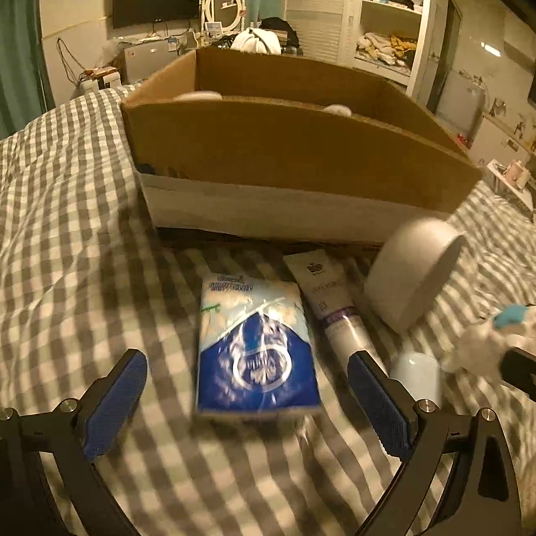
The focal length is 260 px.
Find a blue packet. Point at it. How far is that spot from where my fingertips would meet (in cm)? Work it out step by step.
Where the fingertips would meet: at (246, 348), depth ~ 13.1 cm
Blue packet: at (256, 350), depth ~ 10.7 cm
Forward = object depth - fingertip depth = 10.7 - 13.1 = -2.4 cm
Right of the fingertips ~ 0.5 cm
Down from the fingertips ~ -0.5 cm
Distance = sqrt(forward**2 + right**2 + down**2) = sqrt((-2.4)**2 + 0.5**2 + (-0.5)**2) = 2.5 cm
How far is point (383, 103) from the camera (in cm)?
20.5
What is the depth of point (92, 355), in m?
0.111
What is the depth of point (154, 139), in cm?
10.0
